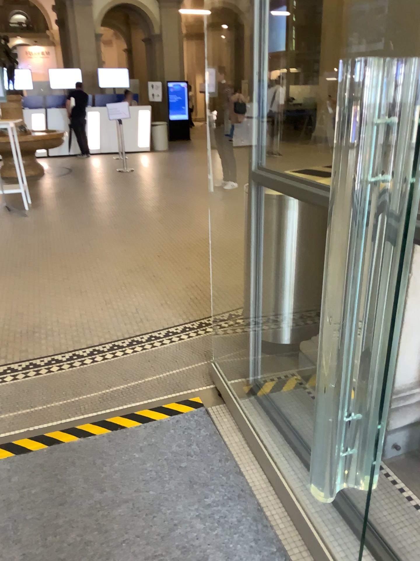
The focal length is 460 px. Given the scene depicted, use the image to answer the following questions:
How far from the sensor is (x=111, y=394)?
8.12ft

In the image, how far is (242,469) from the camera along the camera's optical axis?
6.42 ft

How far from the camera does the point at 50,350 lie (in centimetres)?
289

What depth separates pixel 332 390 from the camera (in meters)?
1.22

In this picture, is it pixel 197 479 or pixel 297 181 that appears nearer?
pixel 297 181

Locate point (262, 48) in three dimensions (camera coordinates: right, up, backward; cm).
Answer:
(21, 95, -192)

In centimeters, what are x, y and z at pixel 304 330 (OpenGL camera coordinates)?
(54, -30, -271)

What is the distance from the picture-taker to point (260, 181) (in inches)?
78.8

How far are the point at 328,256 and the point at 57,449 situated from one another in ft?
5.27

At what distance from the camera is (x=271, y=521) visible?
5.59 feet

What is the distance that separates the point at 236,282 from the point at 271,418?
1.73 metres

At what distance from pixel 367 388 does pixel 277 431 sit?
3.13 ft

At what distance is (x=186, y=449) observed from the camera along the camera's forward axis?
2.07 meters

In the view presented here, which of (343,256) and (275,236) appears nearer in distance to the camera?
(343,256)

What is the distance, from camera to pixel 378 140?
1019mm

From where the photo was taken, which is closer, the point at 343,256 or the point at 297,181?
the point at 343,256

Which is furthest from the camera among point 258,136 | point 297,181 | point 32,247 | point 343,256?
point 32,247

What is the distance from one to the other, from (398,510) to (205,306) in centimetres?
197

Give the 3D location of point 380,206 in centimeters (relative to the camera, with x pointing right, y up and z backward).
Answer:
(40, 17, -108)

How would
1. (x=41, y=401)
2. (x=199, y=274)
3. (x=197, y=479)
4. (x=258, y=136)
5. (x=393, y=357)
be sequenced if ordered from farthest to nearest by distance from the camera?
(x=199, y=274) > (x=41, y=401) > (x=258, y=136) > (x=197, y=479) > (x=393, y=357)

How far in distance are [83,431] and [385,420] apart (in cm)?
143

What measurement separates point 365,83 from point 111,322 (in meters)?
2.60

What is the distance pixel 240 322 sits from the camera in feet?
10.6
